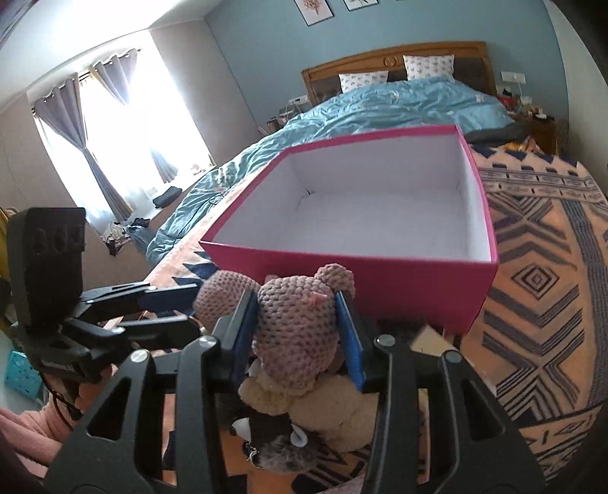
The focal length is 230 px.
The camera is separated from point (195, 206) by 104 cm.
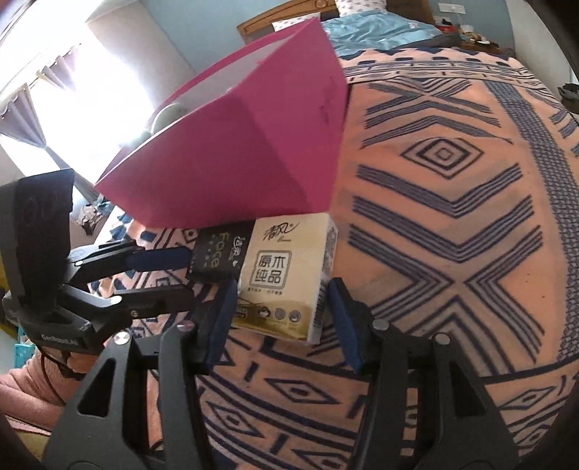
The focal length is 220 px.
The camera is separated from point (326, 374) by 10 cm.
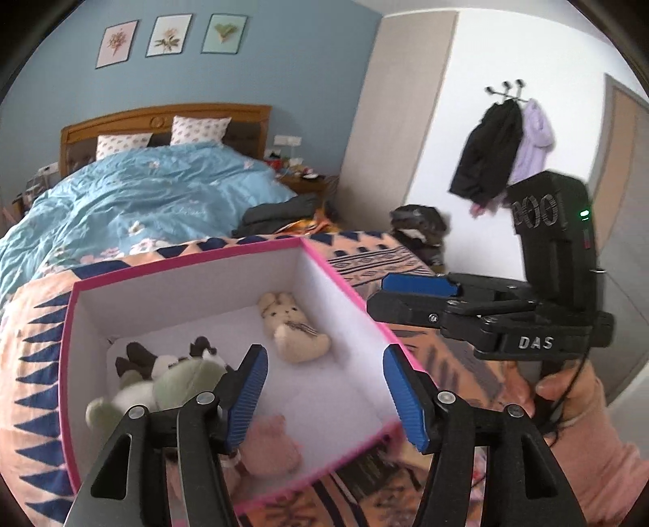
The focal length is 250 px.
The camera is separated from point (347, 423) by 24 cm.
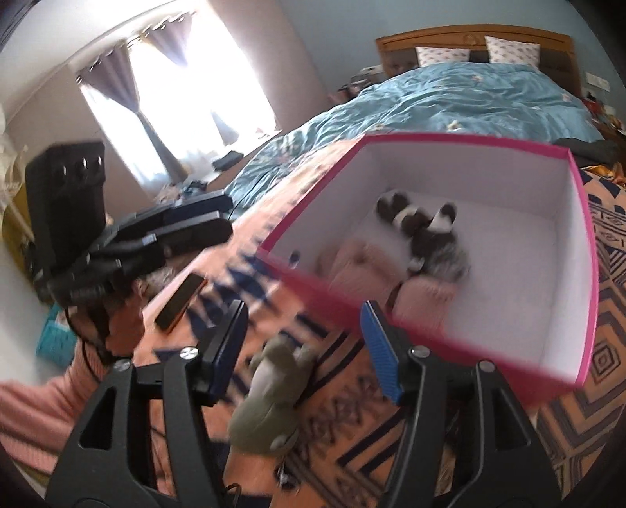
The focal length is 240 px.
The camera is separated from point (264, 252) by 24 cm.
